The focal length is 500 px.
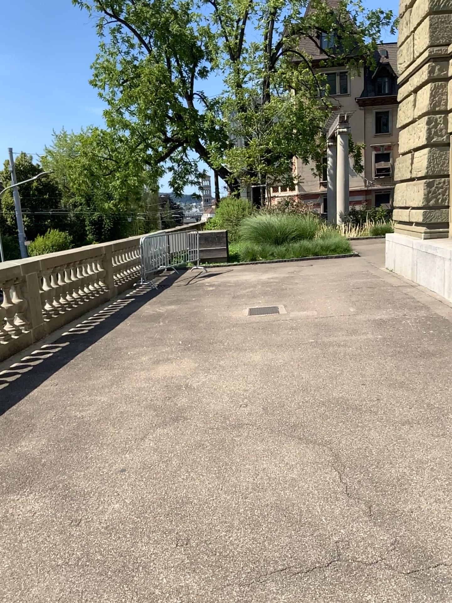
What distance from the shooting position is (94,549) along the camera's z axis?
239cm

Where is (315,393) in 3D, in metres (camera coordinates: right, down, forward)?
(0.72, 0.79, 4.02)

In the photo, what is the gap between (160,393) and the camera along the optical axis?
4.34m

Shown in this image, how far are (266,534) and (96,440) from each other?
1606 mm

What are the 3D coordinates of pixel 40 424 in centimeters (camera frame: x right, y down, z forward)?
(-144, 101, 392)

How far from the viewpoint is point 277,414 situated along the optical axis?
12.1 feet

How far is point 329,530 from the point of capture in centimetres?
236

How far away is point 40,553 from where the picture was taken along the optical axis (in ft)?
7.82

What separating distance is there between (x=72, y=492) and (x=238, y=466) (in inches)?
38.2

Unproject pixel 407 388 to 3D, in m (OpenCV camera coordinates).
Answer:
(1.42, 0.73, 3.91)

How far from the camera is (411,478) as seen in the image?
8.89ft

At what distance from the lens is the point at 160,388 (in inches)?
175

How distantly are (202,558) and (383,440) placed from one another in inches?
56.7

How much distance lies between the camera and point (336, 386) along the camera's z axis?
4121 mm

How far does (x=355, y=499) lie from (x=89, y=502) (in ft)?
4.74

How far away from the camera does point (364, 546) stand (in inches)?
87.8
